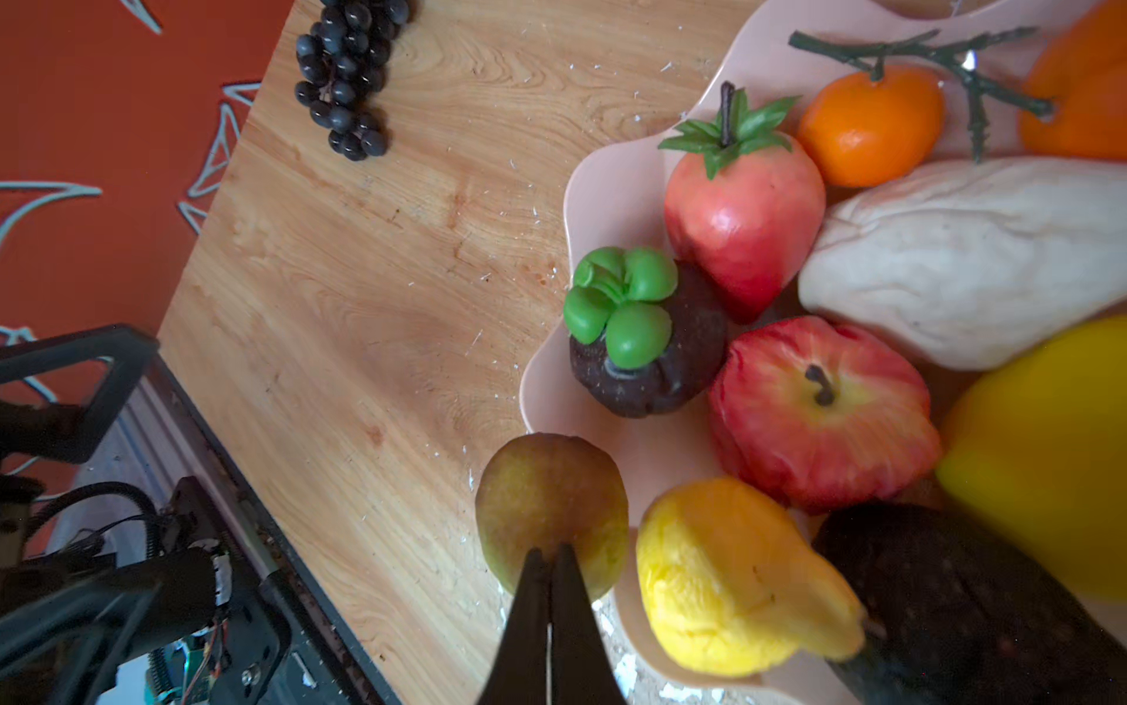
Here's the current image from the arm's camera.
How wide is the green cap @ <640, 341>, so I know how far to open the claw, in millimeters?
It's about 35mm across.
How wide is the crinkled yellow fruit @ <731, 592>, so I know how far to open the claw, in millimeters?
It's about 54mm across.
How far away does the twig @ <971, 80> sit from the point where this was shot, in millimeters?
Around 126mm.
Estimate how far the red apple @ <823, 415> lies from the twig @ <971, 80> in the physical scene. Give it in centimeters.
It comes to 11.0cm.
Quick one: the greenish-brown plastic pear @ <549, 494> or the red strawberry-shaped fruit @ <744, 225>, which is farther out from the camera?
It would be the red strawberry-shaped fruit.
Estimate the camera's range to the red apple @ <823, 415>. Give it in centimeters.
About 12.5cm from the camera.
